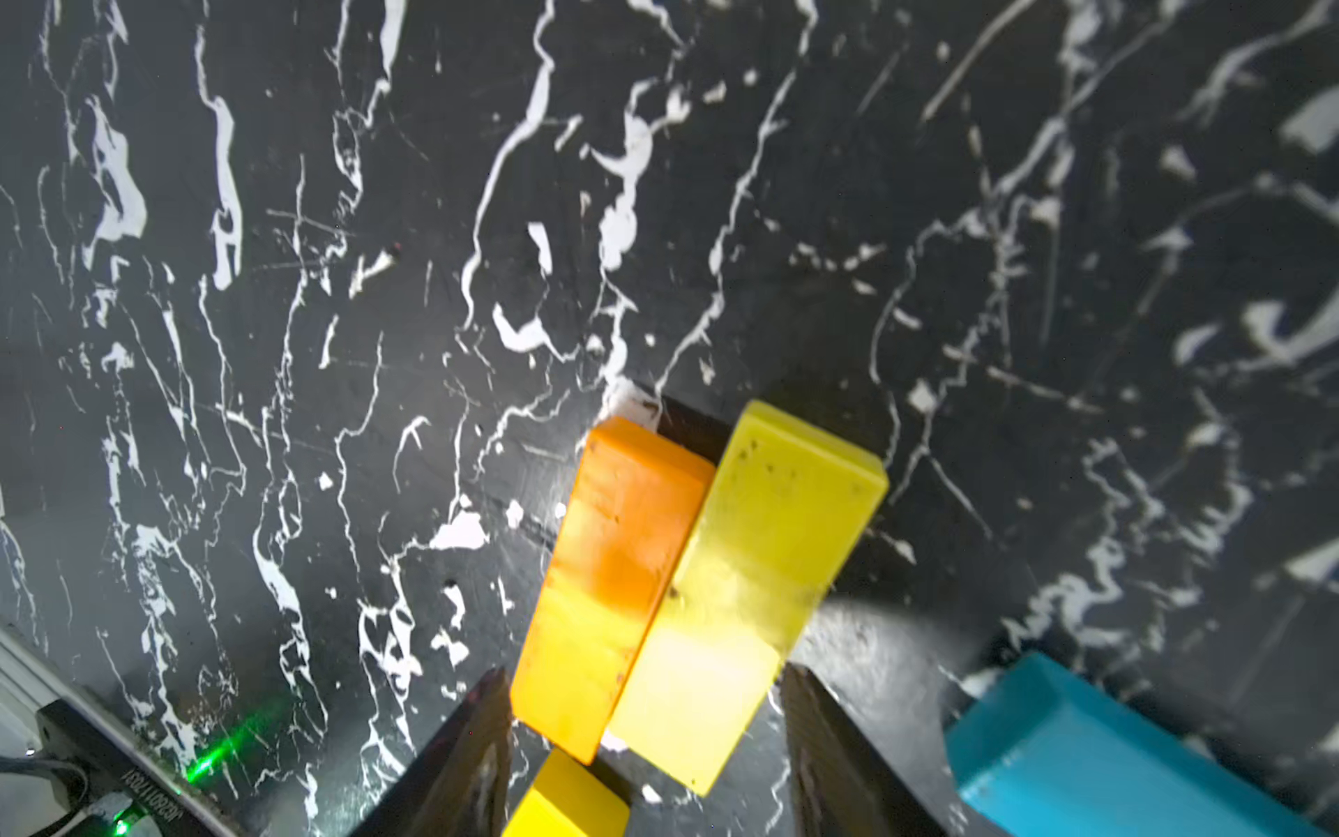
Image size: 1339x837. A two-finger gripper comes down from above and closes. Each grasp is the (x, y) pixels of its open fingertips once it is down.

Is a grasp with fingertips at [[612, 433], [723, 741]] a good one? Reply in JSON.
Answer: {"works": false, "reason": "too_narrow"}

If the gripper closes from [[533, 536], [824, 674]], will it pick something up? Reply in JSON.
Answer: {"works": true}

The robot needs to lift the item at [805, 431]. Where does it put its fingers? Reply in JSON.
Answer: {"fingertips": [[540, 513], [822, 678]]}

